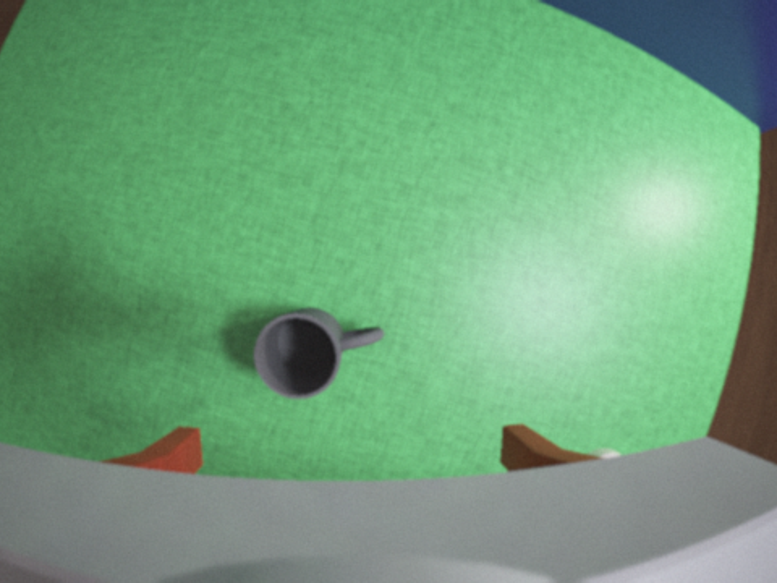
**Compute the lateral displacement of the mug at (x=306, y=352) from the center of the fingertips.
A. left: 4.2 cm
B. right: 4.2 cm**
A

**How much reach is still needed along the approach axis to get level with the mug at (x=306, y=352)?
A. 61.4 cm
B. 134.4 cm
C. 28.0 cm**
C

**Give the straight-line distance between the spot at (x=591, y=165) and the tool tip.
A. 20.3 cm
B. 41.7 cm**
B

**To aim at the spot at (x=450, y=125), where should the TCP go, across and up or down?
A. right: 10.0 cm, then down: 21.5 cm
B. left: 10.0 cm, then down: 21.5 cm
C. right: 10.0 cm, then up: 21.5 cm
D. left: 10.0 cm, then up: 21.5 cm**
C

